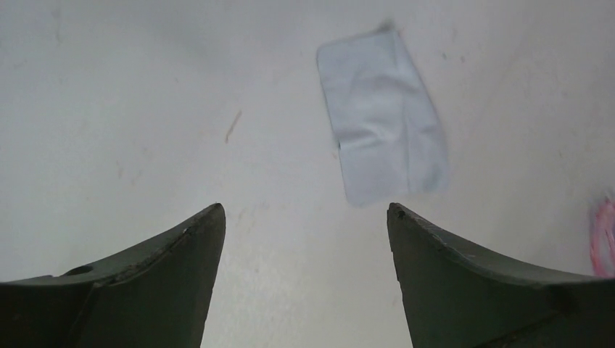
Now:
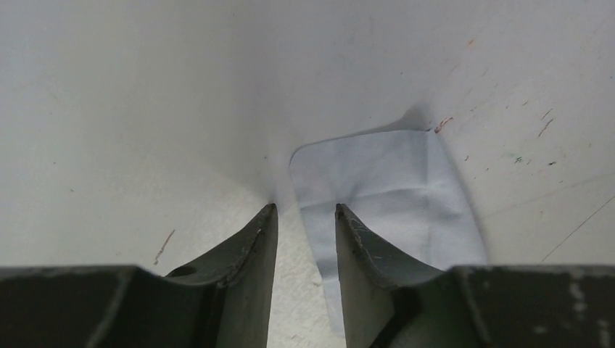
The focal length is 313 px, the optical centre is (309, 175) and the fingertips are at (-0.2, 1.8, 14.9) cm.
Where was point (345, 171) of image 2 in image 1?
[349, 63]
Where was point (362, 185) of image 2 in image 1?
[360, 72]
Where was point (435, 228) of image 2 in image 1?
[405, 101]
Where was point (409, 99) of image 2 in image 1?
[380, 15]
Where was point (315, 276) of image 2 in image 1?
[333, 147]
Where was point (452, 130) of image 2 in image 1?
[406, 36]
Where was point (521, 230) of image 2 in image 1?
[455, 103]
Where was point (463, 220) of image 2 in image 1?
[420, 93]
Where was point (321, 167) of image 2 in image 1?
[335, 59]
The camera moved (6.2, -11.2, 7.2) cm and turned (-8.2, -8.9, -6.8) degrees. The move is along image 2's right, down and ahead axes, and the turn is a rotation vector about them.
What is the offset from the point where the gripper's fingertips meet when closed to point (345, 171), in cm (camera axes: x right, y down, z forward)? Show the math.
In image 1: (349, 63)
Lens distortion: small
Corrected for the turn = (349, 63) rotated by (8.2, 8.9, 6.8) degrees = (422, 13)
Parallax in y = 13 − 171 = -158 px
Pixels from centre = 13 − 175 = -162 px
Depth = (focal length × move down − pixels from centre × move ahead) / parallax = (313 × (-11.2) − (-162) × 7.2) / (-158) = (-3505.6 − (-1166.4)) / (-158) = -2339.2 / (-158) = 14.8 cm
Right of the camera = (x − centre x) × depth / focal length = (345 − 309) × 14.8 / 313 = 1.7 cm
Down from the camera = (y − centre y) × depth / focal length = (171 − 175) × 14.8 / 313 = -0.2 cm
Offset = (right, down, depth) − fingertips = (1.7, -0.2, 14.8) − (-0.2, 1.8, 14.9) = (1.9, -2.0, -0.1) cm
Between the fingers? maybe
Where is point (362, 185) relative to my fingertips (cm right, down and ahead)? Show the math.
In image 1: (360, 72)
Lens distortion: small
Corrected for the turn = (360, 72) rotated by (8.2, 8.9, 6.8) degrees = (433, 24)
Parallax in y = 24 − 185 = -161 px
Pixels from centre = 24 − 175 = -151 px
Depth = (focal length × move down − pixels from centre × move ahead) / parallax = (313 × (-11.2) − (-151) × 7.2) / (-161) = (-3505.6 − (-1087.2)) / (-161) = -2418.4 / (-161) = 15.0 cm
Right of the camera = (x − centre x) × depth / focal length = (362 − 309) × 15.0 / 313 = 2.5 cm
Down from the camera = (y − centre y) × depth / focal length = (185 − 175) × 15.0 / 313 = 0.5 cm
Offset = (right, down, depth) − fingertips = (2.5, 0.5, 15.0) − (-0.2, 1.8, 14.9) = (2.7, -1.3, 0.1) cm
Between the fingers? maybe
